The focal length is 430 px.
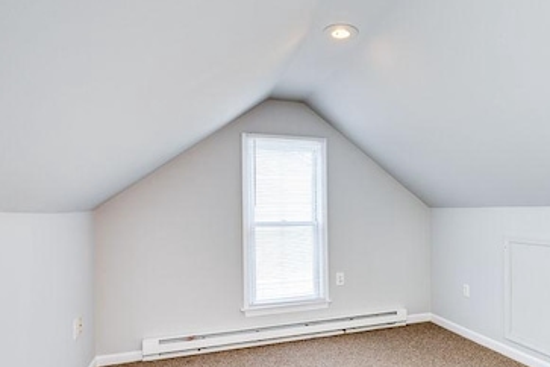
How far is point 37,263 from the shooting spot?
2232mm

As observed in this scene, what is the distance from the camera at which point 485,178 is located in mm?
2864

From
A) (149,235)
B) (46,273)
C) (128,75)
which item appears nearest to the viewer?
(128,75)

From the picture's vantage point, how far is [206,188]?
3673 millimetres

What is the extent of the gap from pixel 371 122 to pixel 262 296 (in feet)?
5.73

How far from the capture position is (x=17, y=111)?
3.97 feet

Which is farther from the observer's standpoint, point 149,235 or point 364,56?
point 149,235

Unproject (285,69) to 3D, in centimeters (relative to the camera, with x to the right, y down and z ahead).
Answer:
(9, -74, 287)

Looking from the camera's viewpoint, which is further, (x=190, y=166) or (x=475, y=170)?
(x=190, y=166)

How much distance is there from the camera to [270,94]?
12.1ft

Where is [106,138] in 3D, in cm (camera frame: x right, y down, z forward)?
(-65, -17, 185)

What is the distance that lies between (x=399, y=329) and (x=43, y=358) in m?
2.80

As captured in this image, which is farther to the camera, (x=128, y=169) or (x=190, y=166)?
(x=190, y=166)

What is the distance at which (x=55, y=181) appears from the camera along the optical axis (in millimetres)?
1962

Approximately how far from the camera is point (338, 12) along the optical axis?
2.14 meters

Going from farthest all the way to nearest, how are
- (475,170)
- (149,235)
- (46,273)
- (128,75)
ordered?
(149,235) → (475,170) → (46,273) → (128,75)

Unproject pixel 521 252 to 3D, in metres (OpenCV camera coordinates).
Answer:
(1.83, 0.51, 2.87)

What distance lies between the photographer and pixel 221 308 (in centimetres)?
361

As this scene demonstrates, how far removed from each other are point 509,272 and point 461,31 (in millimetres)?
1978

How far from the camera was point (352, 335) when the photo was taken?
3.71 metres

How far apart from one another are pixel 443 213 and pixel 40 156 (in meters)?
3.34

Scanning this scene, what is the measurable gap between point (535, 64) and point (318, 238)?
2.47 meters

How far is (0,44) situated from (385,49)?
198 cm
